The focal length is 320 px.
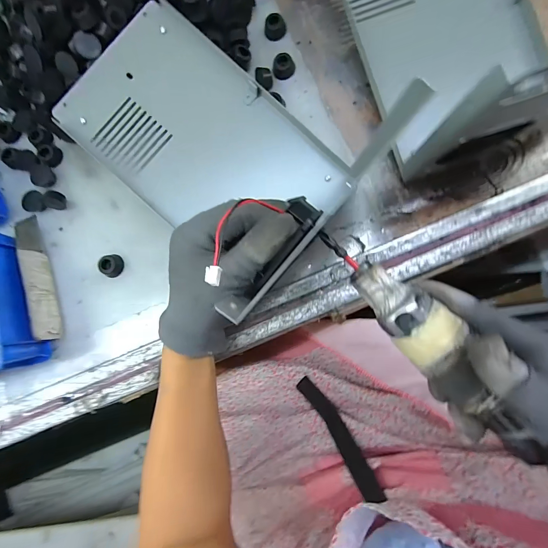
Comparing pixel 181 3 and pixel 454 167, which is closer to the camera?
pixel 454 167

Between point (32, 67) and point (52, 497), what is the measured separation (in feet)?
3.483

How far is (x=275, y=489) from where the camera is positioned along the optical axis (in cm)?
38.3

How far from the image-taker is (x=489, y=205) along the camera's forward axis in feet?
0.992

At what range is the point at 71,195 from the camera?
355mm

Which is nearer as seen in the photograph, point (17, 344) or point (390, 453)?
point (17, 344)

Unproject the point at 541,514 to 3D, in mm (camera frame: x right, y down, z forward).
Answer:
(257, 231, 306)

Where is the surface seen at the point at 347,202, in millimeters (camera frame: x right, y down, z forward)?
(74, -72, 321)

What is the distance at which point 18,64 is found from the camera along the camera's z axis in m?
0.353

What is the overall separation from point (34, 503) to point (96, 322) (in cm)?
91.9

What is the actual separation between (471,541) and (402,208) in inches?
10.41

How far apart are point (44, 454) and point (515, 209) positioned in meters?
1.530

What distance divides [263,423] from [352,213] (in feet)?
0.987

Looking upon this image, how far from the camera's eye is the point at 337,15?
1.125ft

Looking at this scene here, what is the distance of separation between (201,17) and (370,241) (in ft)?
0.976

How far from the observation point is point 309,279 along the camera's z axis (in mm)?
316

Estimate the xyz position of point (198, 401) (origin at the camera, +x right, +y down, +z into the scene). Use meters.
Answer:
(-0.062, 0.104, 0.261)

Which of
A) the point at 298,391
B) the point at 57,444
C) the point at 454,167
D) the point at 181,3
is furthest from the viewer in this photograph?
the point at 57,444

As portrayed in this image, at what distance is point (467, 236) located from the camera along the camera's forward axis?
0.302 m

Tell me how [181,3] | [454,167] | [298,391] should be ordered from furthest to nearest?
[298,391], [181,3], [454,167]

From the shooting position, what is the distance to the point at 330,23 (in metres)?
0.342

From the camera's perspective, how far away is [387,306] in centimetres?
21.4
